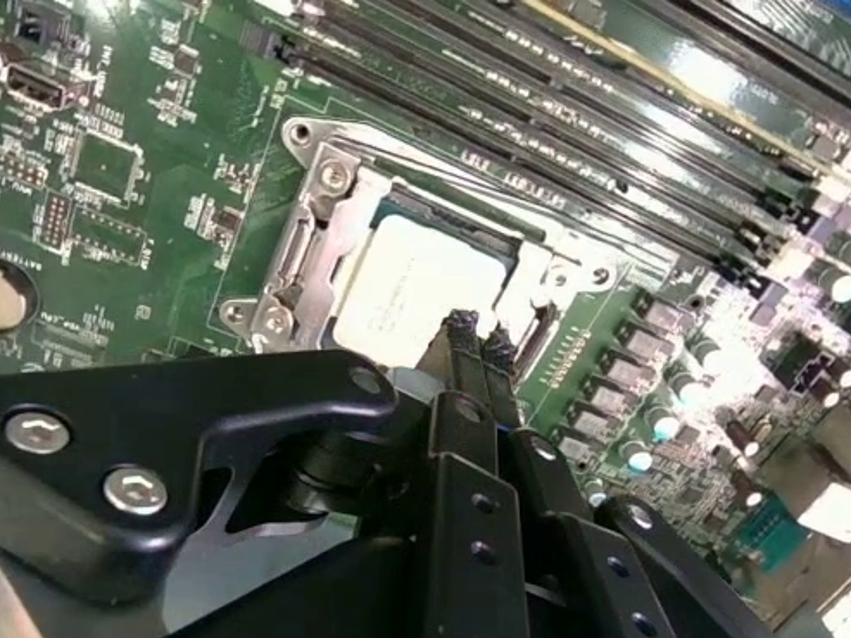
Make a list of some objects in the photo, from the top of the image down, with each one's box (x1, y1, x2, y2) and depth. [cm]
1. black memory slot: [380, 0, 765, 203]; 17.4 cm
2. black memory slot: [316, 3, 746, 238]; 18.5 cm
3. black memory slot: [290, 43, 720, 267]; 17.0 cm

